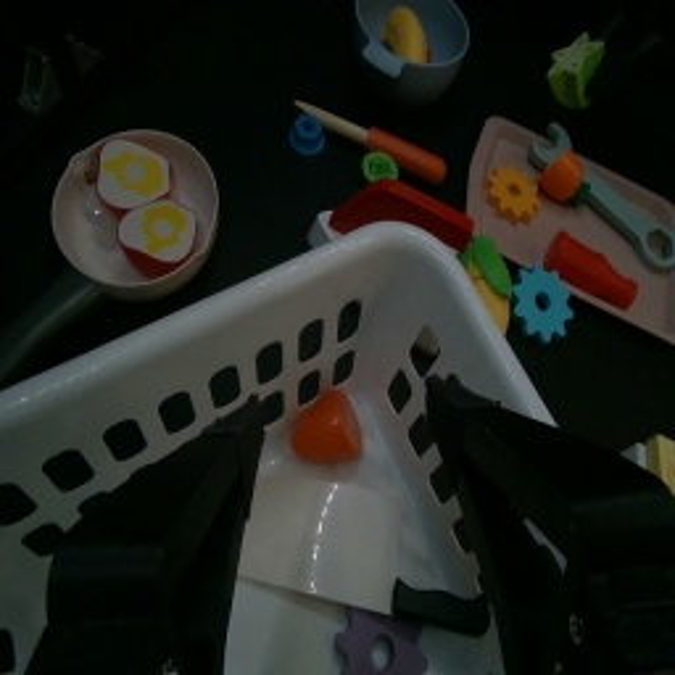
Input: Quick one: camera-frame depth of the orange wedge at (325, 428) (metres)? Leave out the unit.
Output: 0.263
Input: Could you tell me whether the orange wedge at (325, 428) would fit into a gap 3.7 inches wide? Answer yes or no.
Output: yes
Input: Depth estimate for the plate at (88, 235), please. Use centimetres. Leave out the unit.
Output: 30.8
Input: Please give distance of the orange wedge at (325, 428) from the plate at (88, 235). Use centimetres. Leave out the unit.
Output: 21.1
